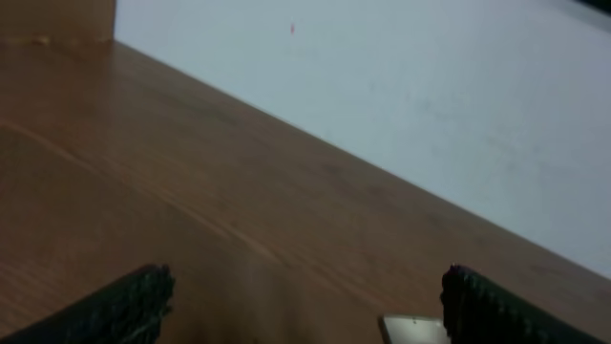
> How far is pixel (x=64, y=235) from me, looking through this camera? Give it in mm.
256 mm
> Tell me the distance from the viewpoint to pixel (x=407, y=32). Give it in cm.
51.6 cm
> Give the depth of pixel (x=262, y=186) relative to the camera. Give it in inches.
16.5 in
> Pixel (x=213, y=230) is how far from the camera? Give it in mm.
323 mm
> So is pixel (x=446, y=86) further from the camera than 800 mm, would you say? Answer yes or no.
no
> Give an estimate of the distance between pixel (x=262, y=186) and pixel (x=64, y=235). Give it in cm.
21.9 cm
